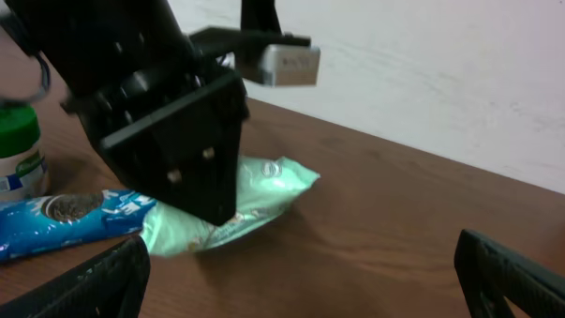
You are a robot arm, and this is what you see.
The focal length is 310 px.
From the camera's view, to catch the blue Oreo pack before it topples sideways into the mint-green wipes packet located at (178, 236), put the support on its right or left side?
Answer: right
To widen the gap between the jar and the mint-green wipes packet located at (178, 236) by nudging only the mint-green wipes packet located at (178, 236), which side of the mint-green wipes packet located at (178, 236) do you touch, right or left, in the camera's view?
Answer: left
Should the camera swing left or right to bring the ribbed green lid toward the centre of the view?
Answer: left
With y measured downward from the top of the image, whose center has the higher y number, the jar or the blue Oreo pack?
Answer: the blue Oreo pack
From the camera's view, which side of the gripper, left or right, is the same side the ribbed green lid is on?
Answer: left
